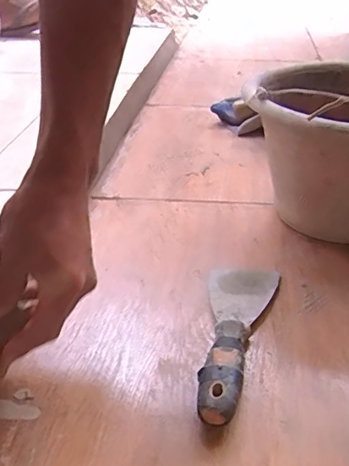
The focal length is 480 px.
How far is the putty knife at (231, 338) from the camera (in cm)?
42.8
